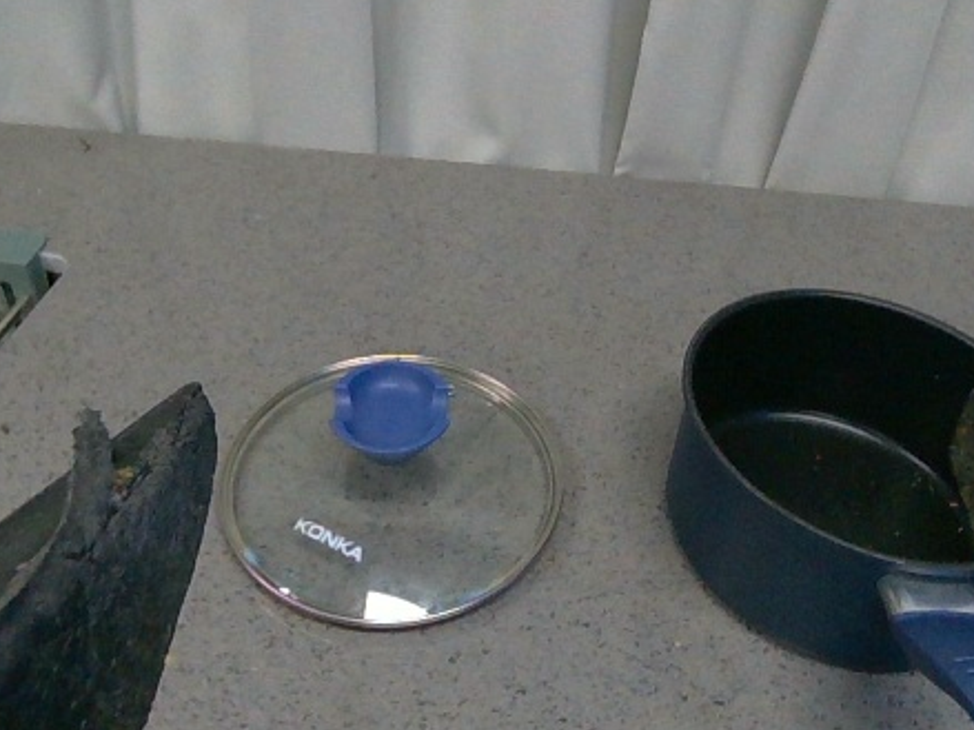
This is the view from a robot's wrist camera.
Query: How far does the arm still need to advance before the fingertips are even with the lid located at x=391, y=491 (centimetres)? Round it. Number only.
Result: 25
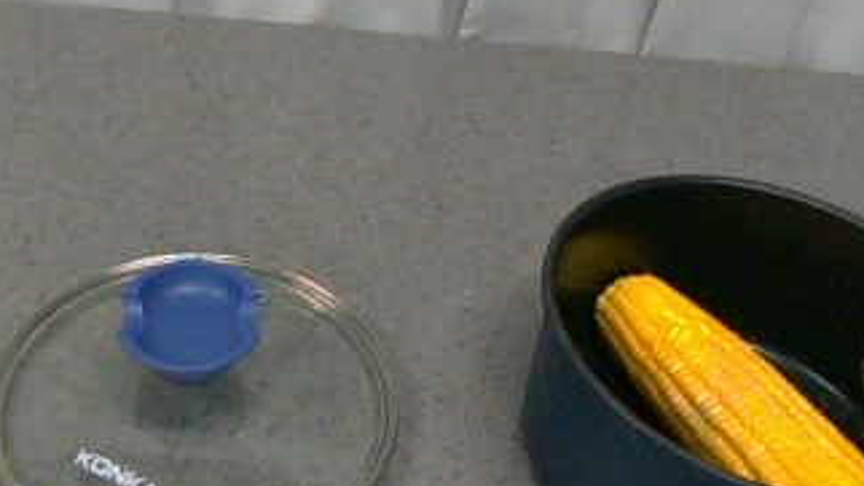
Query: How far does the arm still need to advance before the fingertips are even with the lid located at x=191, y=417 (centimetres)? Round it. Number only.
Result: 25
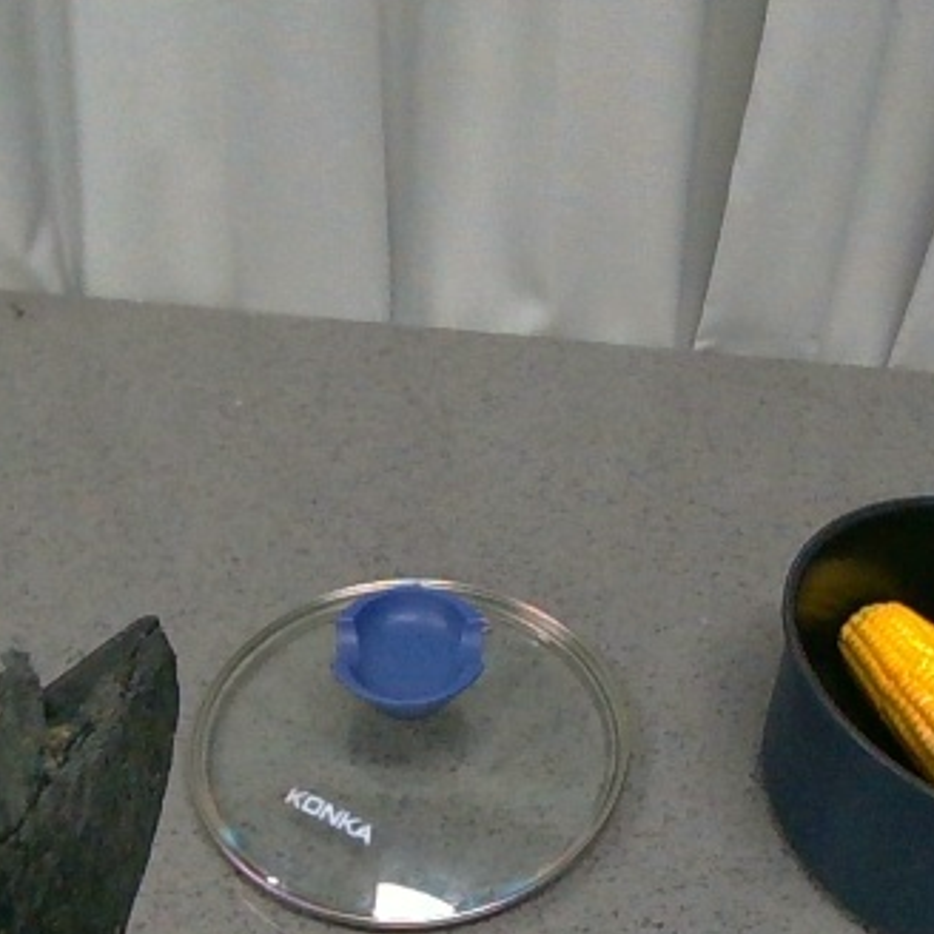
Query: How far does the arm still need to advance before the fingertips are even with the lid located at x=408, y=750 (centimetres)? Round it. Number only.
Result: 25
